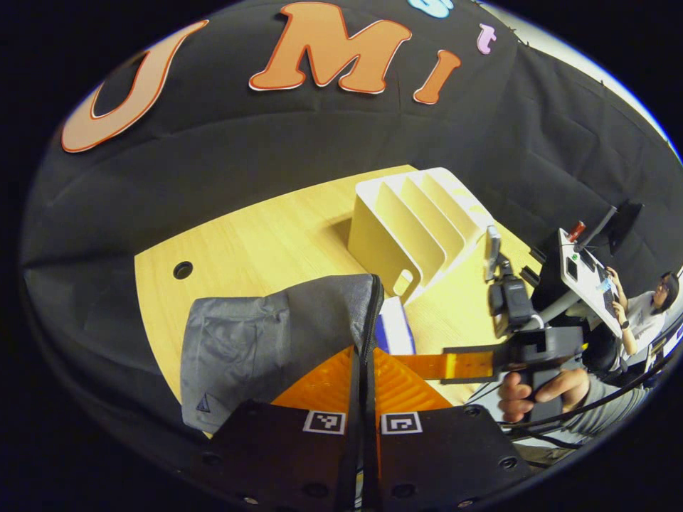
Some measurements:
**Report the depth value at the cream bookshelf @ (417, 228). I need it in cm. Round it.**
~42cm

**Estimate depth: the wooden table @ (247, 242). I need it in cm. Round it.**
~54cm

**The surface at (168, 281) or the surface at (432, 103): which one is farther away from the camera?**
the surface at (432, 103)

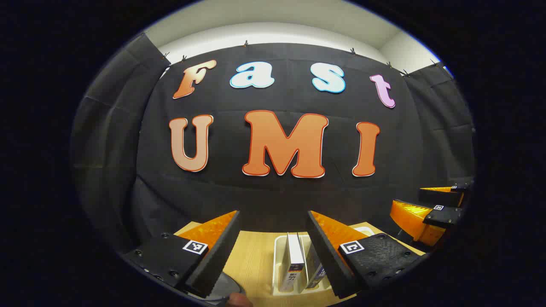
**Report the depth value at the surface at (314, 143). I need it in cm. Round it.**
~57cm

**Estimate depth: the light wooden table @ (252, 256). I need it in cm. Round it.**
~44cm

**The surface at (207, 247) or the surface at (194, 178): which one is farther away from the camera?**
the surface at (194, 178)

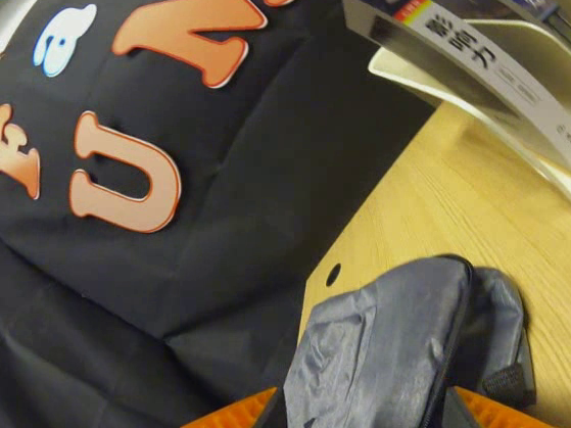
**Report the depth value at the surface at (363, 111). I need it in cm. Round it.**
~64cm

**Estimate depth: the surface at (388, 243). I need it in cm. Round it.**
~49cm

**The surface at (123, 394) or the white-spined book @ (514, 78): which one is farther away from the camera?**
the surface at (123, 394)

